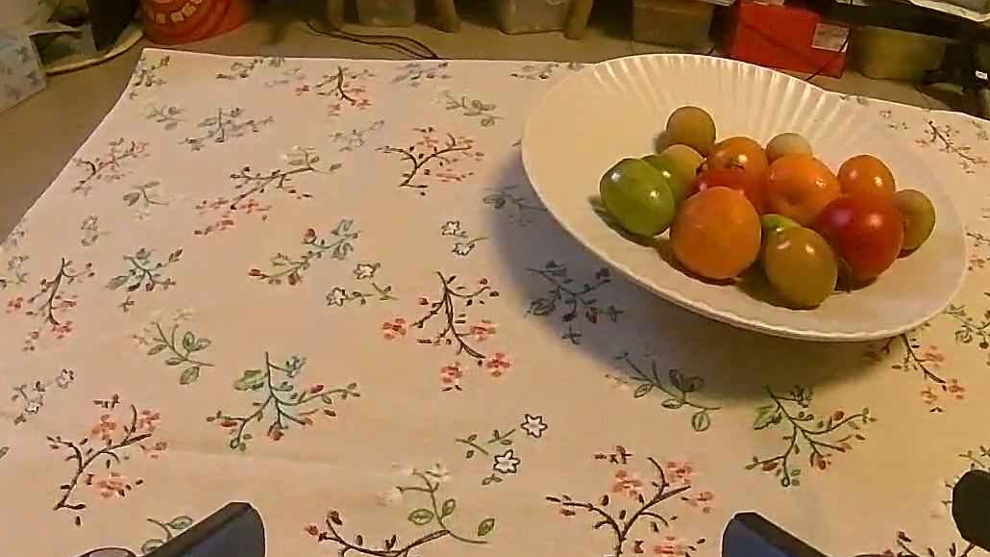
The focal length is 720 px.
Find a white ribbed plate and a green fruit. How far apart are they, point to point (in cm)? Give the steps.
White ribbed plate: at (603, 114), depth ≈ 33.7 cm
Green fruit: at (635, 192), depth ≈ 27.1 cm
Offset across the image ≈ 5.4 cm
Depth offset = 33.7 - 27.1 = 6.6 cm
Straight-line distance = √(offset across the image² + depth offset²) = √(5.4² + 6.6²) = 8.5 cm
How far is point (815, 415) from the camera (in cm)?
25.4
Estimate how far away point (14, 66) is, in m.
1.08
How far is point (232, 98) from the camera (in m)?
0.41
